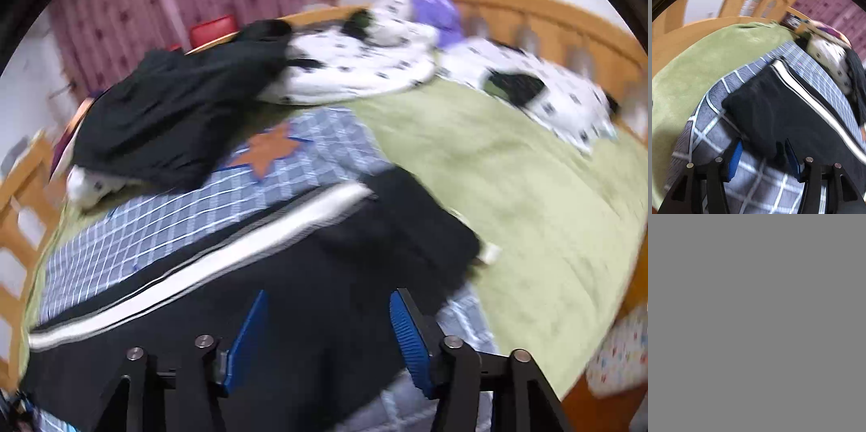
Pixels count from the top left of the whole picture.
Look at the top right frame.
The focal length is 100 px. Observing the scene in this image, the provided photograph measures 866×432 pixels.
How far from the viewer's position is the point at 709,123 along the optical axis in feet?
0.344

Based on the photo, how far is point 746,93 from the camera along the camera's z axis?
0.451 feet

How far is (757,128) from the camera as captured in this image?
117mm

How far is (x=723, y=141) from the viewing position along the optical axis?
0.103 metres

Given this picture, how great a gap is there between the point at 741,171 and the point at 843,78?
68.3cm

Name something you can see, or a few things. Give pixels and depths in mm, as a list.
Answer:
- grey checked cloth (711, 128): 103 mm

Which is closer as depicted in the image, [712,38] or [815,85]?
[712,38]

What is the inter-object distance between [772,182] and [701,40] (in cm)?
32.0

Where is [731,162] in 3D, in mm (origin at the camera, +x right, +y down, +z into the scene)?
(-23, 46, 73)

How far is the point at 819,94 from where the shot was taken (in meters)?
0.252

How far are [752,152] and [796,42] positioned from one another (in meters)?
0.751

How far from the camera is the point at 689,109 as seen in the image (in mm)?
114

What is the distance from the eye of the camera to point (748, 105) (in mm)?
125

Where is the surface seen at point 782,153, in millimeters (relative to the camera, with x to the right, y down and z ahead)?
(31, 61, 121)

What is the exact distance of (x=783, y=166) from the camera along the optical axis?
119 mm

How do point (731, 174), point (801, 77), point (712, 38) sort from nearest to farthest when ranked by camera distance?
point (731, 174), point (712, 38), point (801, 77)

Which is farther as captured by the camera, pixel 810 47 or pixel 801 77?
pixel 810 47

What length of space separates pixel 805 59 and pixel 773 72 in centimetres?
29.1
